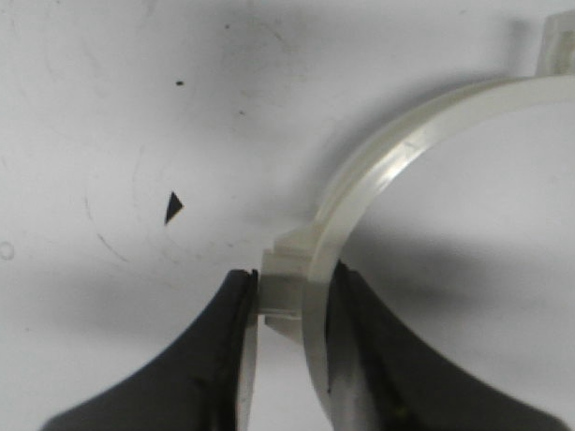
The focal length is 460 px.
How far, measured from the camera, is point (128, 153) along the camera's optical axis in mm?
133

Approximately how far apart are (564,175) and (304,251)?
8.8 cm

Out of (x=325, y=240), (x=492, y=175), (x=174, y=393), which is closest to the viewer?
(x=174, y=393)

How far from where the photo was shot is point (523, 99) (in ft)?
0.371

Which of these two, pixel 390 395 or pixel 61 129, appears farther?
pixel 61 129

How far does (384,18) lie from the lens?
12.6cm

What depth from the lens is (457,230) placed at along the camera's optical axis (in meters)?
0.147

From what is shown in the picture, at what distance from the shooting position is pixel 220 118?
0.131 metres

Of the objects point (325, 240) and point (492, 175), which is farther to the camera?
point (492, 175)

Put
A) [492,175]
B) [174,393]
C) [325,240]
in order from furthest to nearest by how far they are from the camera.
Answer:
[492,175] → [325,240] → [174,393]

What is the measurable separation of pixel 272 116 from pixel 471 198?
0.222ft

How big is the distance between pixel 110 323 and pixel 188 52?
0.287 ft

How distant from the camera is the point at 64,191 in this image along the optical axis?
5.32 inches

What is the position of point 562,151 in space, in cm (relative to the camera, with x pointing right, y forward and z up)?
(8.5, 14.1, 2.0)

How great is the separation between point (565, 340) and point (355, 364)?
4.46 inches

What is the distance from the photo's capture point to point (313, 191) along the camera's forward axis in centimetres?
14.0

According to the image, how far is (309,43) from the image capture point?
4.99 inches

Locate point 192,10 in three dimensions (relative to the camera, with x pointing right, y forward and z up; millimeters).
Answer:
(-26, 122, 55)

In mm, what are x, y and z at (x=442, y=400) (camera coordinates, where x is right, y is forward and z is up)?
(22, 66, -26)

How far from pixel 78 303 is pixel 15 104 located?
61 mm

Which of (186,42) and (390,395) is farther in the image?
(186,42)

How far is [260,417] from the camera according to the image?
162 mm

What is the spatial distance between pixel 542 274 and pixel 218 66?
12.4cm
